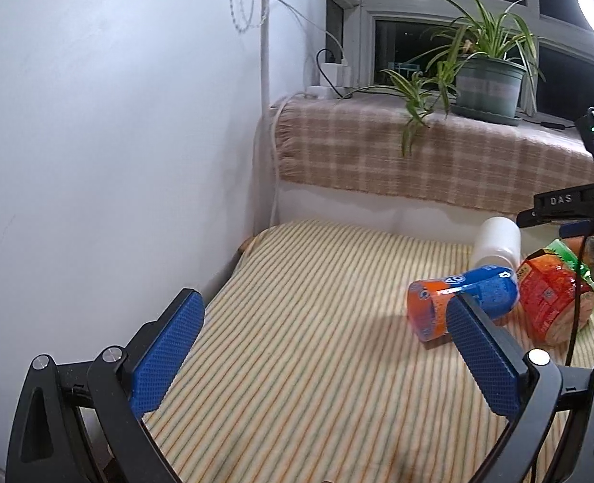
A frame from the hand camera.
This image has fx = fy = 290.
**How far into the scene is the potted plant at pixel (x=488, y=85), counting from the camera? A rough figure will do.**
37 cm

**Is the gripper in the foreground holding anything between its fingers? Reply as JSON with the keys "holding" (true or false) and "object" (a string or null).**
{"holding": false, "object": null}

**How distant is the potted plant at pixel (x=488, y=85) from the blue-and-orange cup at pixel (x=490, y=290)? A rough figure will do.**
36 cm

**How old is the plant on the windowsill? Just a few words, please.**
Can't tell from the photo.

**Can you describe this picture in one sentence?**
Two black gripper fingers with blue pads reach over a striped cloth surface with a few colorful containers on the right, while a potted plant sits on a cloth-covered windowsill behind.

